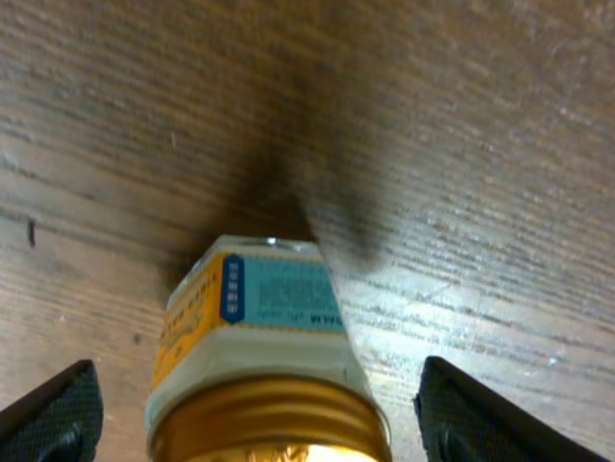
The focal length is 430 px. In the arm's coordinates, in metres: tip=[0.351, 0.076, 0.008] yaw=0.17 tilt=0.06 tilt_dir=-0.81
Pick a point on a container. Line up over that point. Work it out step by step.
Container: pixel (260, 400)
Spot straight below the gripper: (258, 325)
Error right in the image ≈ -0.001 m
Error up in the image ≈ 0.026 m (as if seen from straight overhead; perspective puts the point's pixel below the landing spot)
Image right, in the arm's axes = (cos(yaw), sin(yaw)) = (cos(0.17), sin(0.17)) = (0.986, 0.169)
Image up, in the arm's axes = (-sin(yaw), cos(yaw)) = (-0.169, 0.986)
Move = error right * image right + error up * image up = -0.001 * (0.986, 0.169) + 0.026 * (-0.169, 0.986) = (-0.005, 0.025) m
Target = tip + move = (0.351, 0.076) + (-0.005, 0.025) = (0.346, 0.101) m
Distance to move = sqrt((-0.005)^2 + 0.025^2) = 0.025 m
Lined up before moving (within 0.02 m)? 0.025 >= 0.02, so no
